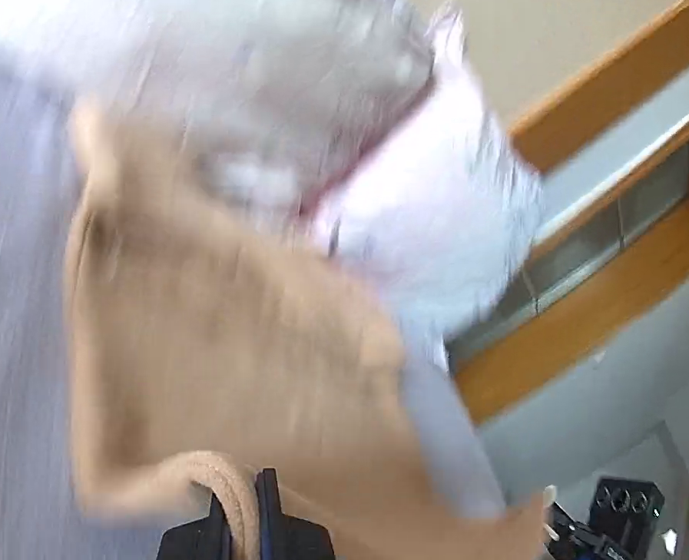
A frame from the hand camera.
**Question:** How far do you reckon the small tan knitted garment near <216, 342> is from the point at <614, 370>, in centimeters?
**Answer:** Just about 251.9 cm.

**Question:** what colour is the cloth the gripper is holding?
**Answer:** tan / light brown

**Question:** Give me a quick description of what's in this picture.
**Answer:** A blurry, tilted wrist-cam view of a black gripper pinching a tan cloth over a greyish surface, with whitish plastic-looking bundles behind it and a black device with round lenses or openings at lower right.

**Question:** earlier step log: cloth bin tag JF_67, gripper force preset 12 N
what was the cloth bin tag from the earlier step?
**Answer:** JF_67

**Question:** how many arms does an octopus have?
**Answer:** eight

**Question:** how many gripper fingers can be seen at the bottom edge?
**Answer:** two

